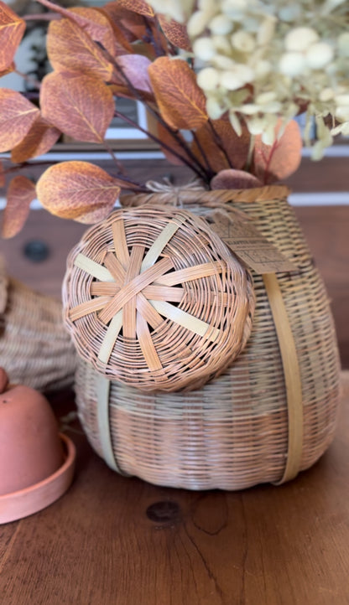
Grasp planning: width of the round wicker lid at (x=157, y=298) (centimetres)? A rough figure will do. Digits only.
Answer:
14
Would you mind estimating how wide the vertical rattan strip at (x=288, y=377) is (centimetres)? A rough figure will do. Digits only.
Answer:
1
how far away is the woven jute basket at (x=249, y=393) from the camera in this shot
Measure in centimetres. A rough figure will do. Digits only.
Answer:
59
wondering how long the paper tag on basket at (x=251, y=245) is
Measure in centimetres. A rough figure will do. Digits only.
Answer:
7
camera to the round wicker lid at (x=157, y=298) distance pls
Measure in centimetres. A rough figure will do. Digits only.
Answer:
54
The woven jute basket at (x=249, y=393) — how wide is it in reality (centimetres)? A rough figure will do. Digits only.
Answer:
21
